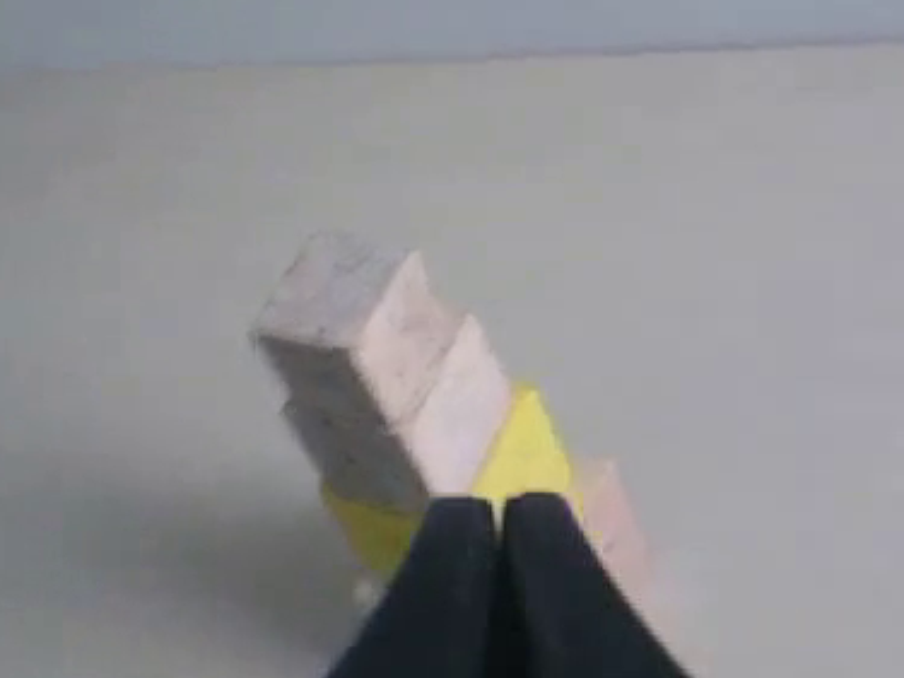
- the large block at [355, 334] span across: 5.5 cm.
- the large block at [355, 334] observed depth: 33.4 cm.
